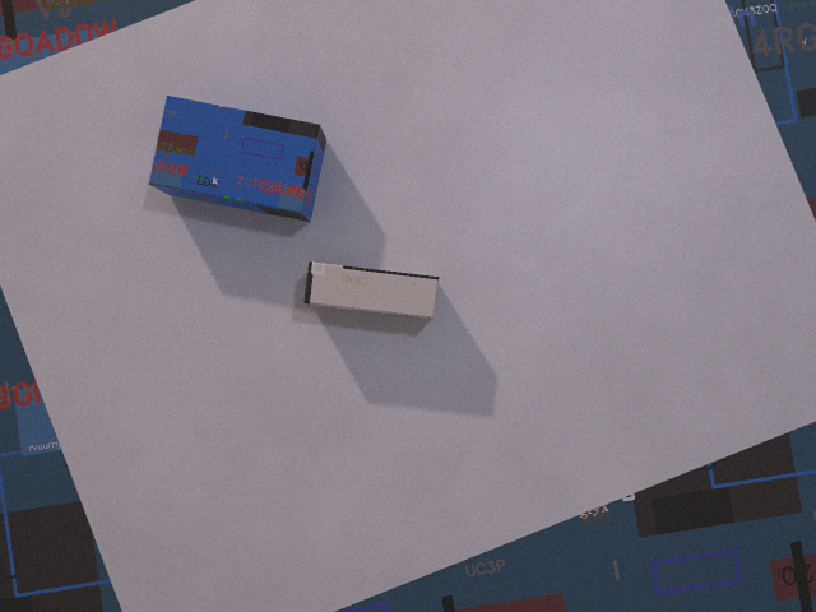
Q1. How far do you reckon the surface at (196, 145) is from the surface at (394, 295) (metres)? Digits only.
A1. 0.116

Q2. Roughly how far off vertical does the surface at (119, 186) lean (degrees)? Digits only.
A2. 90

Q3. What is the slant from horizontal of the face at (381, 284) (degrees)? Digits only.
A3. 0

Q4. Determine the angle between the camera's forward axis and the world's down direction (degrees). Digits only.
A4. 2

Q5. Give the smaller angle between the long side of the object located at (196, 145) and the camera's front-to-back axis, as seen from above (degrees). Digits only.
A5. 78

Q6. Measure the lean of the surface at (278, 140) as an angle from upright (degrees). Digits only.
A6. 90

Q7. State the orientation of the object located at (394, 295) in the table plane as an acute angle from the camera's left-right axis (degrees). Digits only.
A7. 7

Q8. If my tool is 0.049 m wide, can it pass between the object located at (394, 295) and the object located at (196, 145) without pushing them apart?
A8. no

